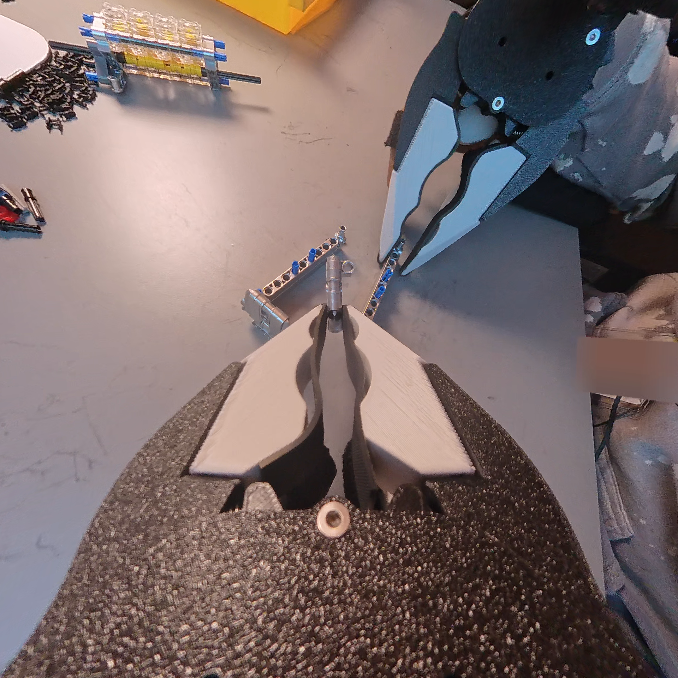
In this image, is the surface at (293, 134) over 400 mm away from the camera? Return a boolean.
false
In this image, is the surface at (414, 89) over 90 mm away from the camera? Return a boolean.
true
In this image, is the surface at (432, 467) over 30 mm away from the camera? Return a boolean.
true
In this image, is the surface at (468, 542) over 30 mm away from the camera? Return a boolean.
true
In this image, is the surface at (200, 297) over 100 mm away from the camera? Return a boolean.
true
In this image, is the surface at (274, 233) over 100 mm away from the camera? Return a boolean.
true
